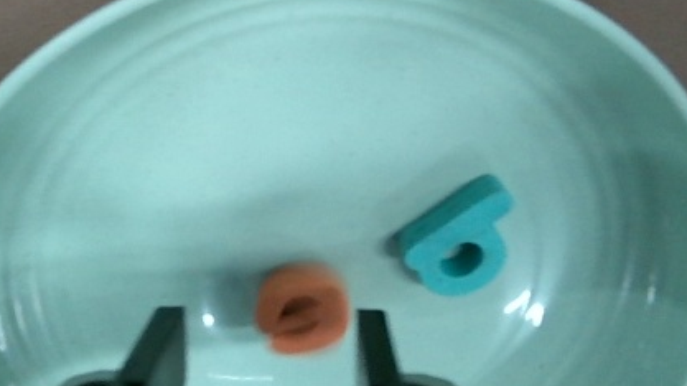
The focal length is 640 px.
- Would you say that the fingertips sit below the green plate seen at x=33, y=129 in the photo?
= yes
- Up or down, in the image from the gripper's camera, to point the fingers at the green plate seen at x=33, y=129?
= up
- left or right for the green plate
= left
